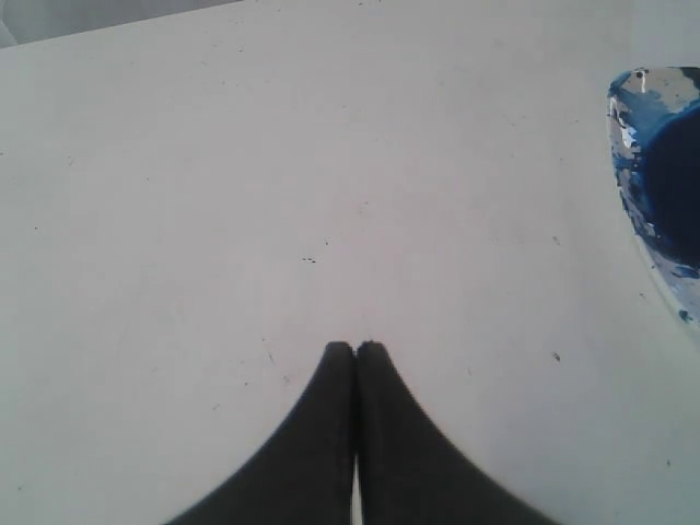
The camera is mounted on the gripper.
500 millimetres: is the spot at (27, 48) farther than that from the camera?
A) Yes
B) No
A)
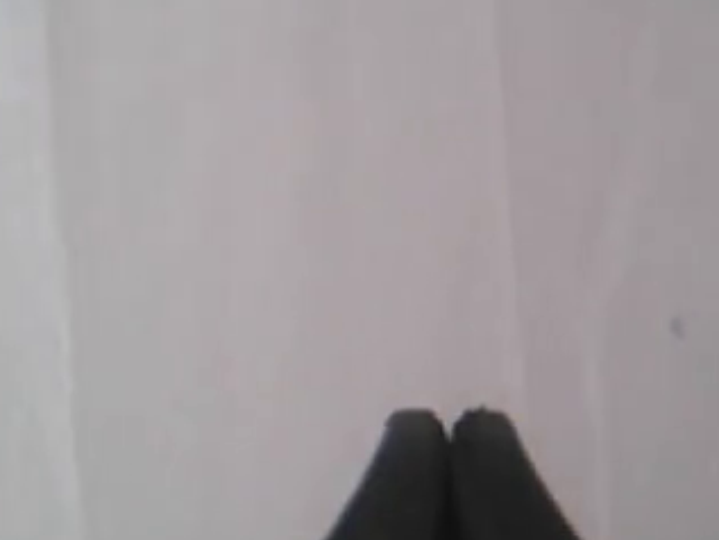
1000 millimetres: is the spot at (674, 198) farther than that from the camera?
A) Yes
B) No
B)
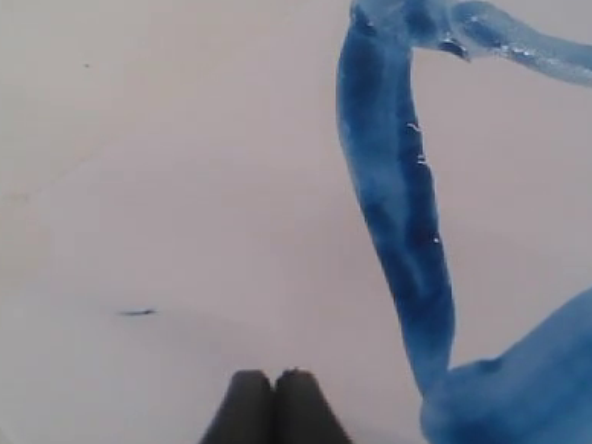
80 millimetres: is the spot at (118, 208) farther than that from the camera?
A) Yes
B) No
A)
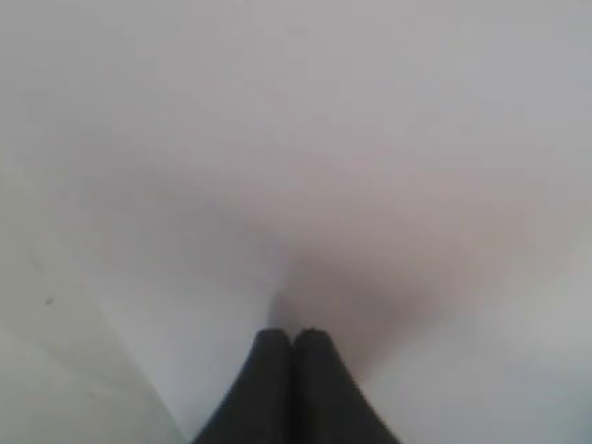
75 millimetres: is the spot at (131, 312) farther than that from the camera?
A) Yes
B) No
A)
